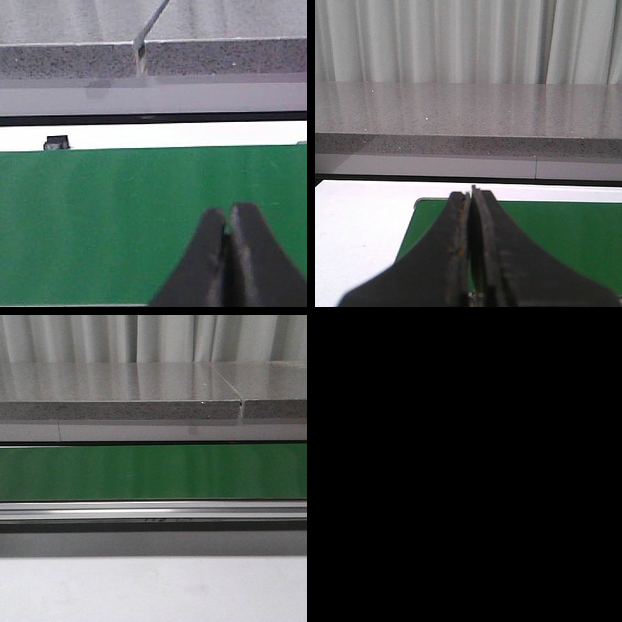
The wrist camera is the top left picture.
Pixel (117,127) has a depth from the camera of 0.59 metres.
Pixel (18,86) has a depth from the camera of 0.59 metres.
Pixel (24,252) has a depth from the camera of 0.31 metres.
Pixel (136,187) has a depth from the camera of 0.35 metres.
